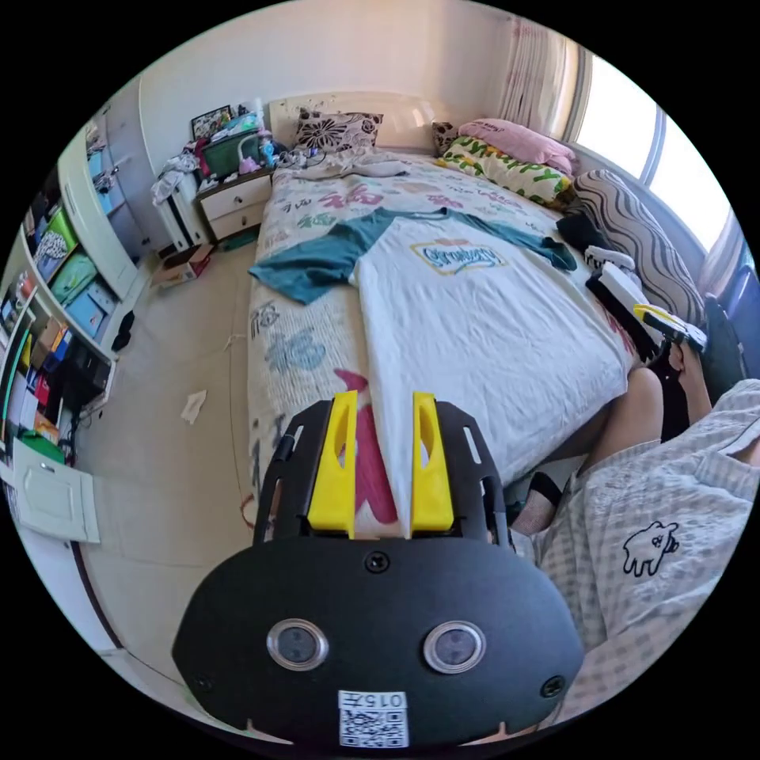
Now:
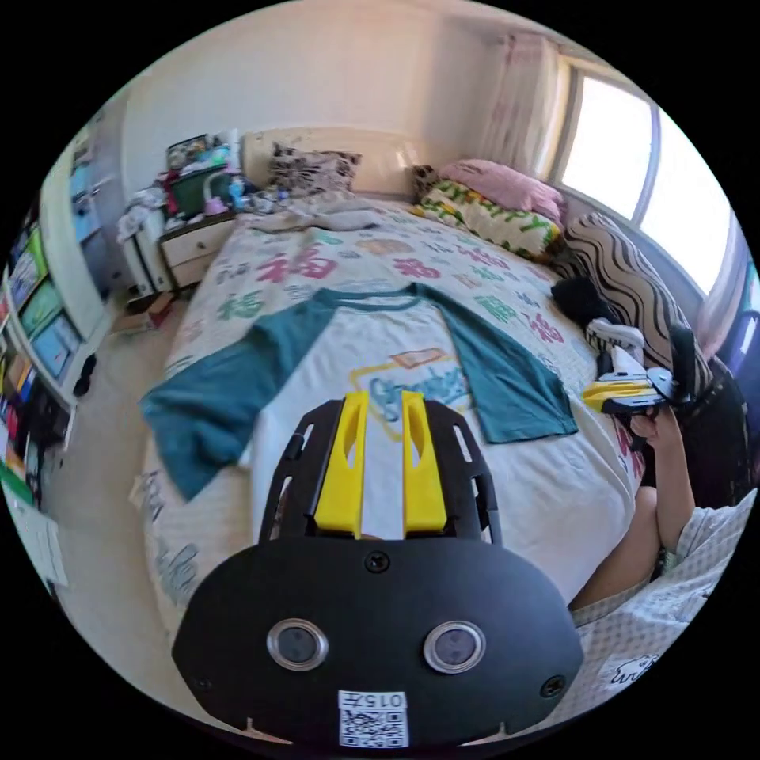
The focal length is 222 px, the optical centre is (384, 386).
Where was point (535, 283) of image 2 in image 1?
[544, 220]
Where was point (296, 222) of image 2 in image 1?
[337, 170]
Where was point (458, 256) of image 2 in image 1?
[478, 196]
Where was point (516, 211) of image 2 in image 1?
[531, 164]
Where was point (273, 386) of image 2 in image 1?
[360, 250]
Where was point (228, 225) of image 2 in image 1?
[264, 180]
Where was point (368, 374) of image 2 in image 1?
[421, 246]
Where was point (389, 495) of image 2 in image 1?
[443, 296]
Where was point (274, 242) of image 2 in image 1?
[322, 186]
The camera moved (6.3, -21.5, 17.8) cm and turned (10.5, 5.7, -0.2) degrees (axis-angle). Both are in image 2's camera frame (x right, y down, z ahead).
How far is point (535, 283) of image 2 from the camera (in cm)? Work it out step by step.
In image 1: (544, 220)
Lens distortion: too large to triangulate
Depth ≈ 73.2 cm
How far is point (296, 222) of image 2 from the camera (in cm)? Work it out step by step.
In image 1: (337, 170)
Lens distortion: too large to triangulate
Depth ≈ 76.8 cm
